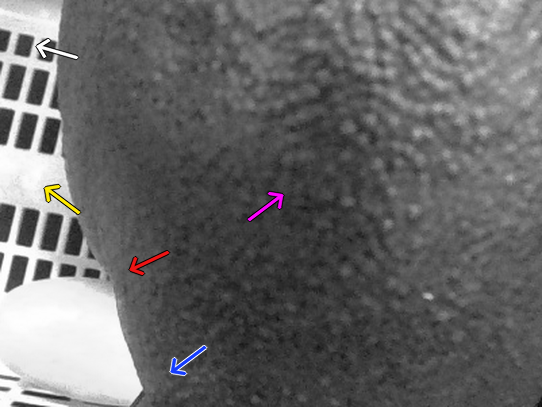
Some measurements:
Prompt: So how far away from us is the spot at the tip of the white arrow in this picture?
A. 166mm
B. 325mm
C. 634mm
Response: B

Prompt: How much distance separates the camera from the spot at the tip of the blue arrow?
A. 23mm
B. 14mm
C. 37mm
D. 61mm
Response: D

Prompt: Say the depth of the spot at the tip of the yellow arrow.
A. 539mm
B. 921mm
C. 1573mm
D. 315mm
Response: D

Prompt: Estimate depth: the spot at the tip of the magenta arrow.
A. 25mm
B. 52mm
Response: B

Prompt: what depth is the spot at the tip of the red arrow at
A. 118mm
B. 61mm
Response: B

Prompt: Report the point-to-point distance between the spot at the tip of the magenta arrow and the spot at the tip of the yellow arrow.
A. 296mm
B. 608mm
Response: A

